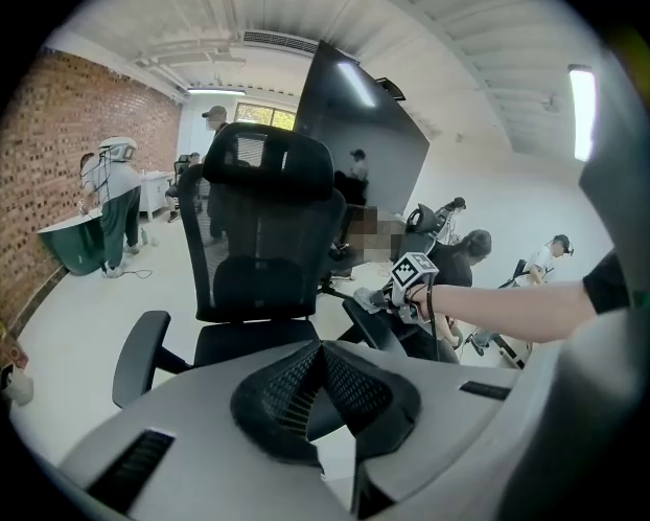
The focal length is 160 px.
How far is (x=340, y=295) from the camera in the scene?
1.636 m

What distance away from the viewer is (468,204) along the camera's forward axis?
235.2cm

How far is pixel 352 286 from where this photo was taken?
1.907 metres

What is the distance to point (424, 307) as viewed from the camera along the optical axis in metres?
0.314

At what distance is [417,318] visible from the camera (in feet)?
1.094

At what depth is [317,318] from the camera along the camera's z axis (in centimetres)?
132.1

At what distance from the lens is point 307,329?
63.8 cm

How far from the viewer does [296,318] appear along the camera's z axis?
66.9 cm

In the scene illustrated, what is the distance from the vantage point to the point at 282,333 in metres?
0.587
